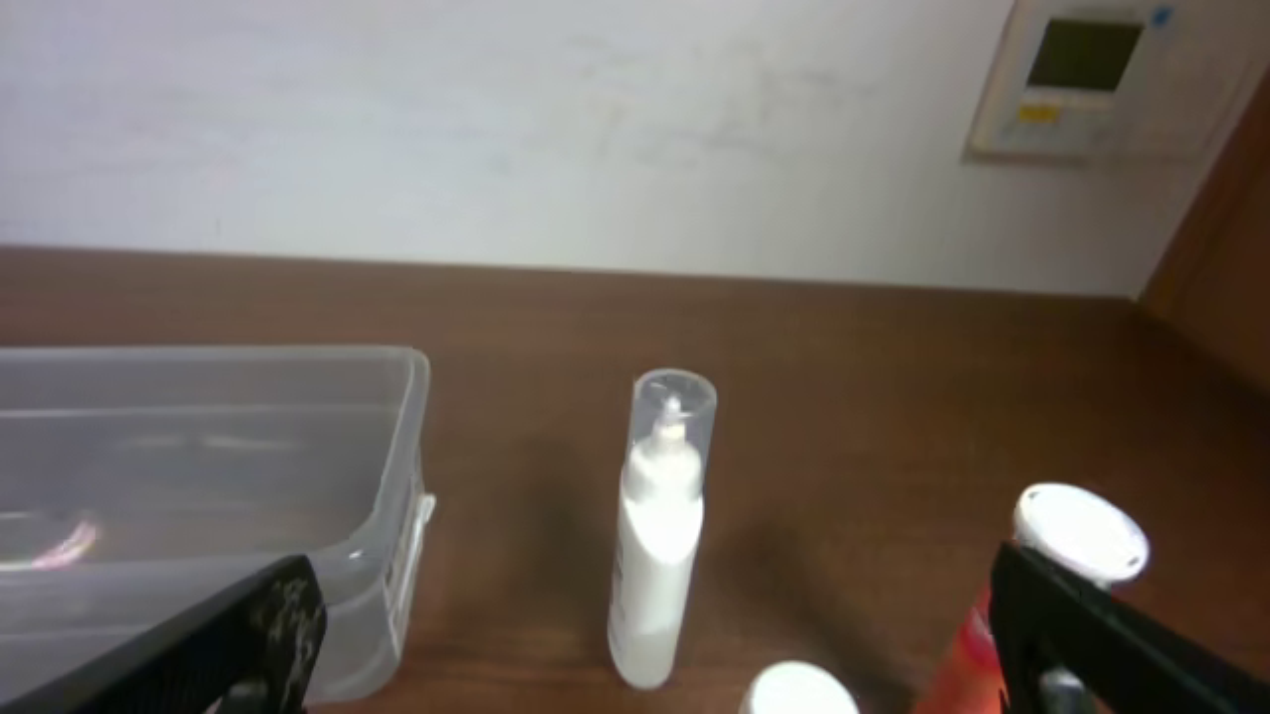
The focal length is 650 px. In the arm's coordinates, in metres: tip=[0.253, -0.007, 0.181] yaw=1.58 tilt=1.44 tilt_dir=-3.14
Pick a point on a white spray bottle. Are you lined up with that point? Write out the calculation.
White spray bottle: pixel (659, 534)
Going straight down, the gripper lands: below the picture
Gap right in the picture ≈ 0.017 m
Gap up in the picture ≈ 0.098 m
Picture right, in the arm's axes = (cos(yaw), sin(yaw)) = (cos(1.58), sin(1.58)) = (-0.009, 1.000)
Picture up, in the arm's axes = (-sin(yaw), cos(yaw)) = (-1.000, -0.009)
Move = gap right × picture right + gap up × picture up = 0.017 × (-0.009, 1.000) + 0.098 × (-1.000, -0.009) = (-0.098, 0.016) m
Target = tip + move = (0.253, -0.007) + (-0.098, 0.016) = (0.155, 0.009) m
Distance to move = √((-0.098)² + 0.016²) = 0.099 m
Lined up (within 0.02 m)? 0.099 ≥ 0.02, so no
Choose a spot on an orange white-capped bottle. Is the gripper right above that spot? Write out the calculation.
Orange white-capped bottle: pixel (1082, 532)
Going straight down, the gripper lands: below the picture
Gap right in the picture ≈ 0.137 m
Gap up in the picture ≈ 0.070 m
Picture right, in the arm's axes = (cos(yaw), sin(yaw)) = (cos(1.58), sin(1.58)) = (-0.009, 1.000)
Picture up, in the arm's axes = (-sin(yaw), cos(yaw)) = (-1.000, -0.009)
Move = gap right × picture right + gap up × picture up = 0.137 × (-0.009, 1.000) + 0.070 × (-1.000, -0.009) = (-0.071, 0.136) m
Target = tip + move = (0.253, -0.007) + (-0.071, 0.136) = (0.182, 0.129) m
Distance to move = √((-0.071)² + 0.136²) = 0.153 m
Lined up (within 0.02 m)? 0.153 ≥ 0.02, so no
